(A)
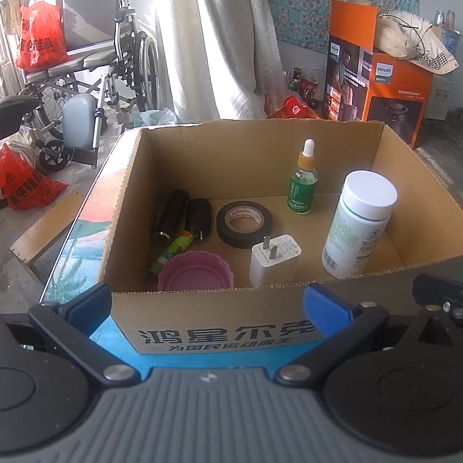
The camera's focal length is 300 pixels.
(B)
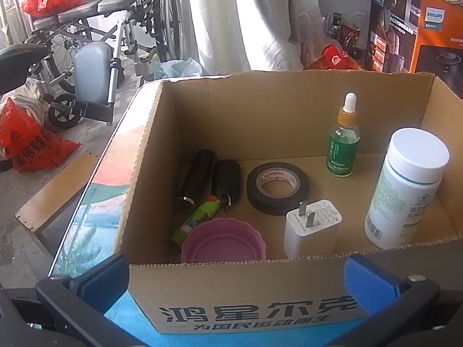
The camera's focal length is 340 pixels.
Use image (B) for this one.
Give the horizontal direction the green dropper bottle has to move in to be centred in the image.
Left.

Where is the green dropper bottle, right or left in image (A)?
Right.

